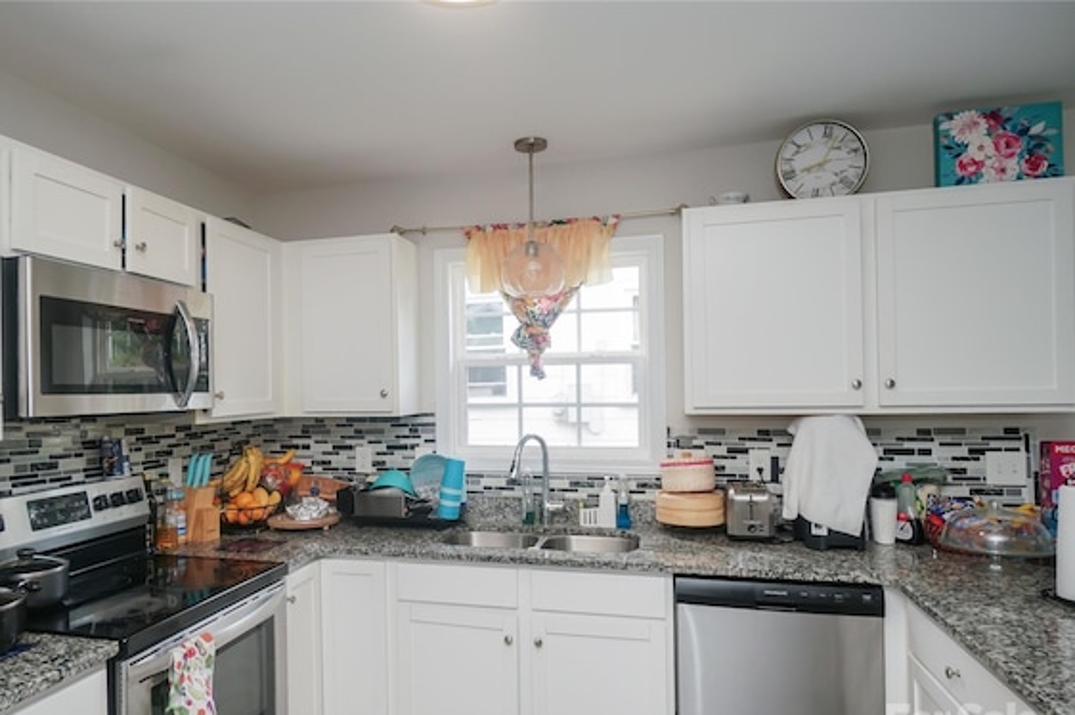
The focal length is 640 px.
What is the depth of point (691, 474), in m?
2.465
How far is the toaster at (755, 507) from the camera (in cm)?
233.0
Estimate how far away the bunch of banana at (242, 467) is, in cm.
276.4
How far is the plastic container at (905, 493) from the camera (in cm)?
230.3
